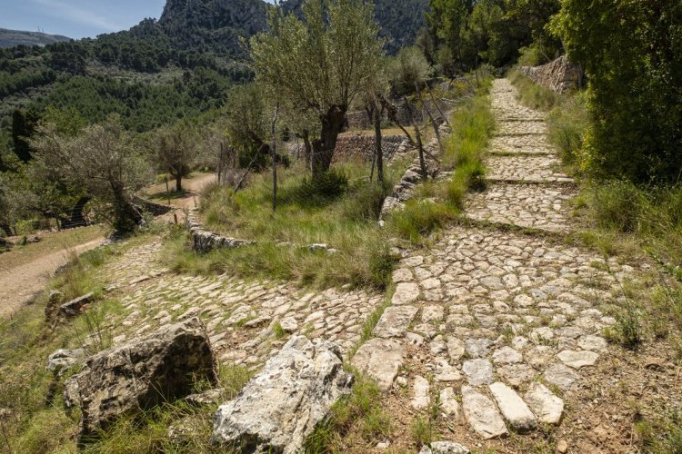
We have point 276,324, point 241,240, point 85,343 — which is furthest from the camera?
point 241,240

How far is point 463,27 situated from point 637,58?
39.9m

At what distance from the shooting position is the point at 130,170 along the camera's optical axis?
1750 centimetres

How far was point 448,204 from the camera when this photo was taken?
243 inches

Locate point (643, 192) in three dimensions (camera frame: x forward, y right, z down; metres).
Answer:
(4.46, 4.24, -0.49)

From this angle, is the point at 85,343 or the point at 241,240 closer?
the point at 85,343

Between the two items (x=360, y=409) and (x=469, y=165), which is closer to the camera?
(x=360, y=409)

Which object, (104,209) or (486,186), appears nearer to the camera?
(486,186)

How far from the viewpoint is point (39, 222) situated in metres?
30.0

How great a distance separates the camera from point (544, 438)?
6.93 feet

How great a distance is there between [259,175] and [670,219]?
13493 mm

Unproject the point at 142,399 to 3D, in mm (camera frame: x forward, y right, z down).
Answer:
(2673, -1533, 1345)

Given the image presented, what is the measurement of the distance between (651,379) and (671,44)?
16.8 ft

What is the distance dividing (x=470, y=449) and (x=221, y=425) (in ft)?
5.24

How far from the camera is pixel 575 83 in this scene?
11.8m

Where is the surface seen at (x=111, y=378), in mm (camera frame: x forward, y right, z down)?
(2782, -1836, 1217)

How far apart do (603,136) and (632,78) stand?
0.93 metres

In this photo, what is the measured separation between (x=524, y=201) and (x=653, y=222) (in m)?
2.26

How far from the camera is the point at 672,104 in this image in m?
4.62

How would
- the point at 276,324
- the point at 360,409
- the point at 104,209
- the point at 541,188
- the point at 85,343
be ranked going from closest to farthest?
1. the point at 360,409
2. the point at 276,324
3. the point at 85,343
4. the point at 541,188
5. the point at 104,209

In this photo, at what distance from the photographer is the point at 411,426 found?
2.28 m

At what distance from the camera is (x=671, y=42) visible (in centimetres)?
461

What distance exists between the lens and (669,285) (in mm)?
3088
